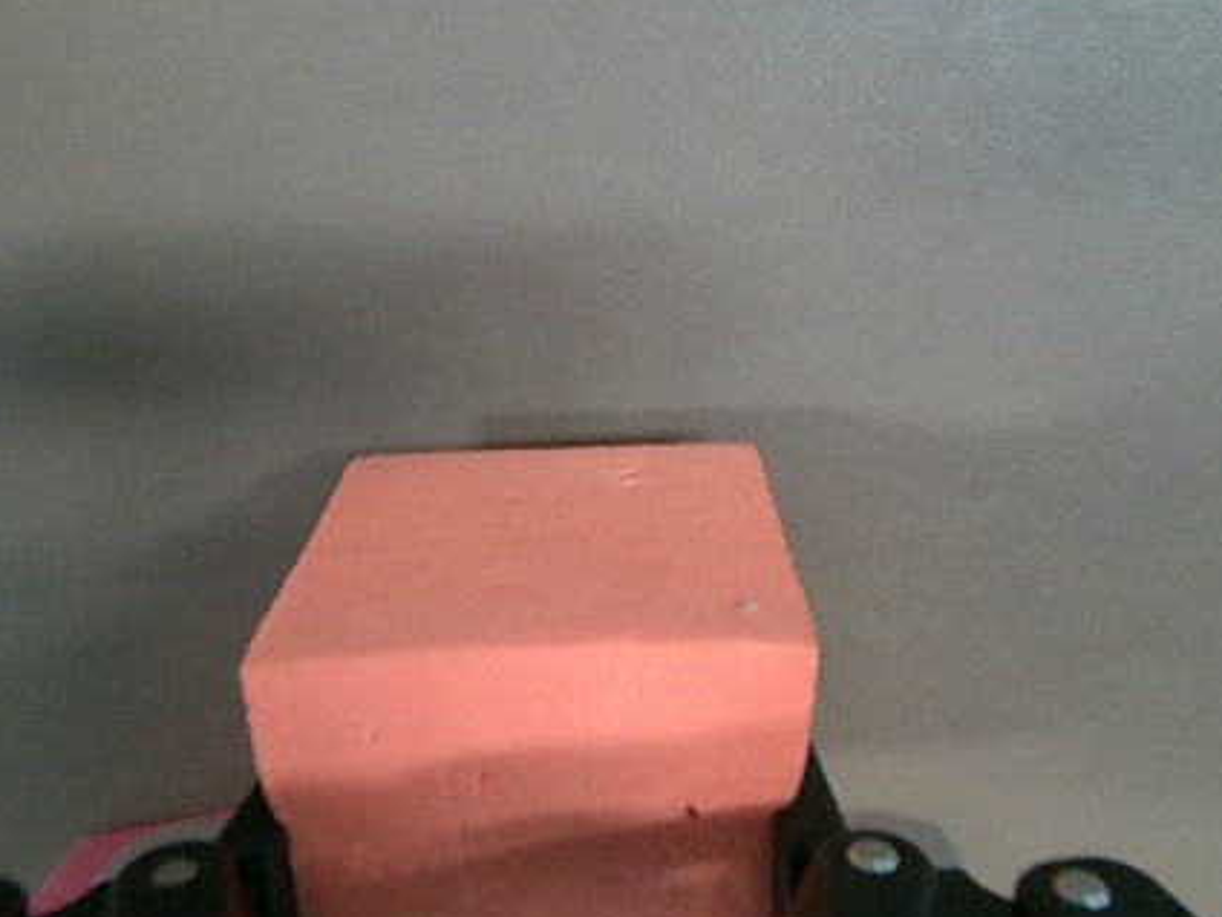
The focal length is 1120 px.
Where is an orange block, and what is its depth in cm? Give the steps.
Pixel: (534, 664)
Edge pixels: (252, 735), (808, 735)
Size in pixels = 808 - 252 = 556 px
True size ≈ 5.8 cm
Distance = focal length · true size / size in pixels = 1120 · 5.8 / 556 = 11.7 cm
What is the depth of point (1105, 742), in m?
0.207
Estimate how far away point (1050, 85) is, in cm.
18.3
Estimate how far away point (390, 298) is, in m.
0.195
